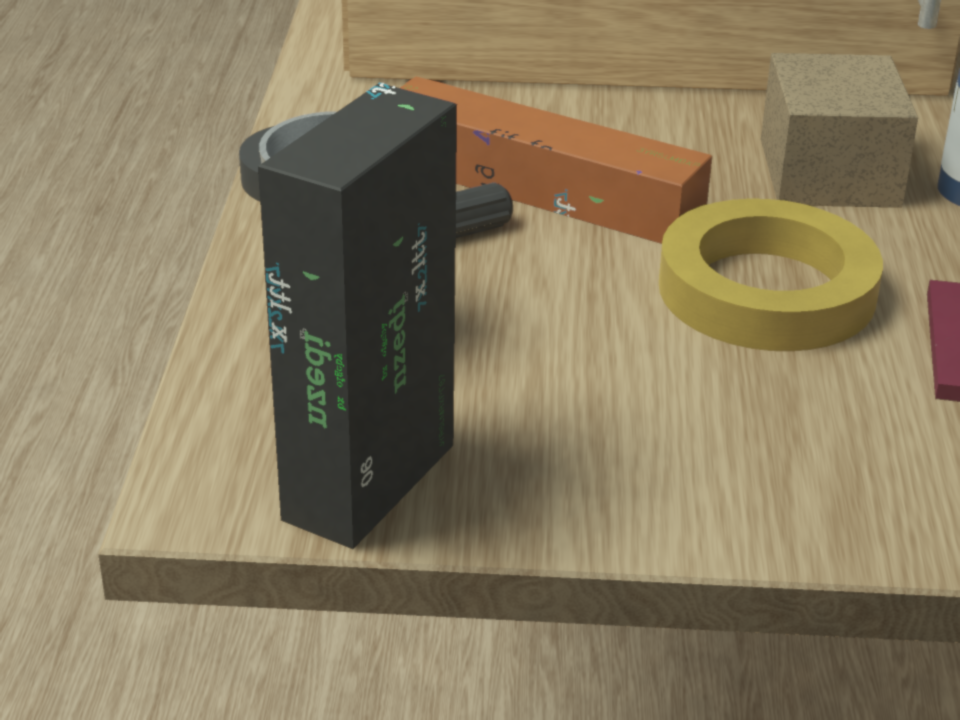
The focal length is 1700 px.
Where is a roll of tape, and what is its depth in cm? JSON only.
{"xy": [765, 309], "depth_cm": 84.2}
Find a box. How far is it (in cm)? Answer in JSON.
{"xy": [838, 130], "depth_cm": 95.1}
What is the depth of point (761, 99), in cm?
109.4
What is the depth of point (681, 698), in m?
1.580
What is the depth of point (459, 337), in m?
0.860
